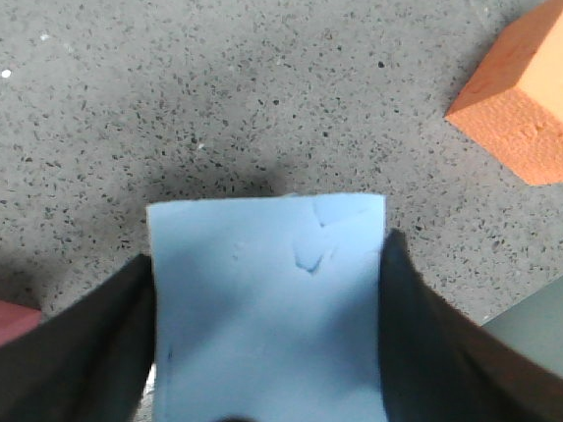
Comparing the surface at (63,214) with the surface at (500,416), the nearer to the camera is the surface at (500,416).
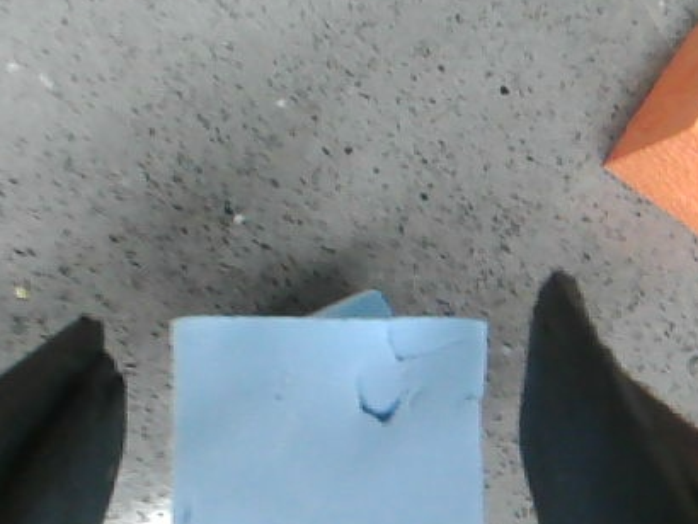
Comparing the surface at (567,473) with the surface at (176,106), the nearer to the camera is the surface at (567,473).
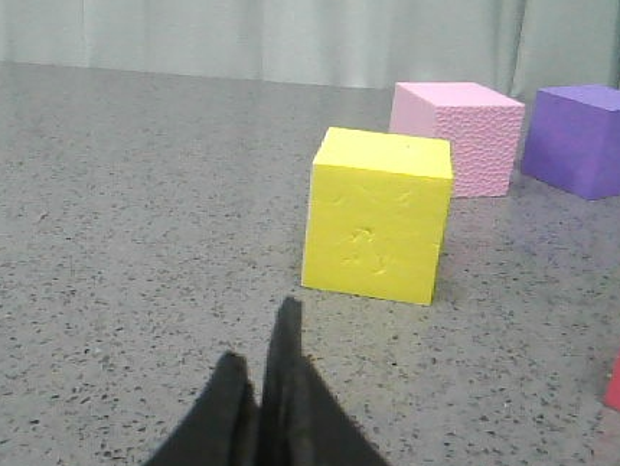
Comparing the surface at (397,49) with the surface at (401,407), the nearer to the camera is the surface at (401,407).
